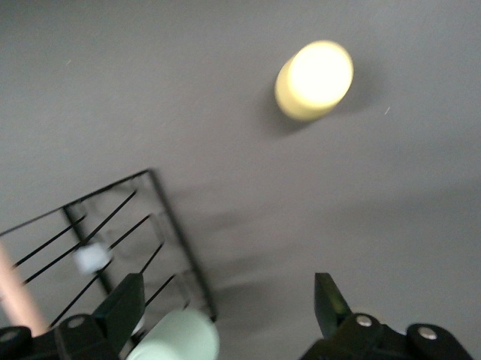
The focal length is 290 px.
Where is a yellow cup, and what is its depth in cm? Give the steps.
Position in the image: (314, 79)
Endpoints: (291, 57), (337, 103)
Span in the image = √((337 − 291)² + (103 − 57)²) = 65 px
Actual span ≈ 6.0 cm
Distance = focal length × actual span ÷ span in the image = 290 × 6.0 ÷ 65 = 26.8 cm
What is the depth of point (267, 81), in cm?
34.2
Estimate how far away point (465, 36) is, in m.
0.322
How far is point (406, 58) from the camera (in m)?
0.329
